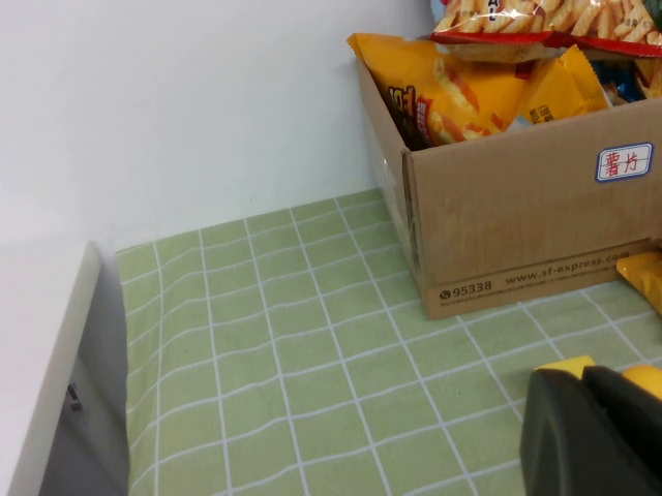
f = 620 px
1. Let me know the depth of point <426, 413>. [mm]
Around 444 millimeters
2. Estimate the distance between the camera and point <137, 398>. [mm]
Around 537 millimeters
3. Point <142, 180> — depth, in mm?
Around 662 millimeters
4. Between point <459, 174> and point <158, 104>, which is nearer the lens?
Point <459, 174>
5. How far is point <385, 349> from where the picture was taken, in mm?
Around 503 millimeters
6. How far away does point <446, 99> sit from the point where this was shot, in mm?
Around 493 millimeters
